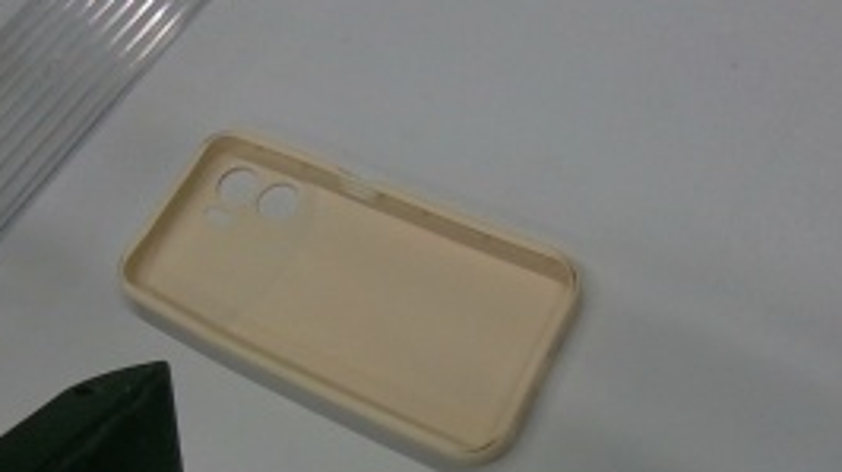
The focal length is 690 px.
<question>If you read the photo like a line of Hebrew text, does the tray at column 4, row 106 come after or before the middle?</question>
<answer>after</answer>
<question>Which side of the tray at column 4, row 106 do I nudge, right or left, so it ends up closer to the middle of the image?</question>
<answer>left</answer>
